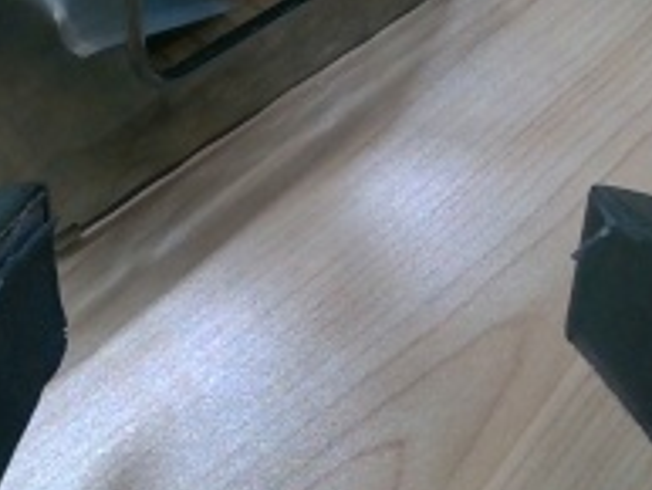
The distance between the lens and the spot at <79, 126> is 5.2 in.
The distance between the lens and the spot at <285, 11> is 6.1 in.
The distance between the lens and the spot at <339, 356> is 5.9 in.
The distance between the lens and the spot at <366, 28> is 7.5 in.
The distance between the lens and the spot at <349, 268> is 6.3 in.
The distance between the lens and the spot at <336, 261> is 6.3 in.
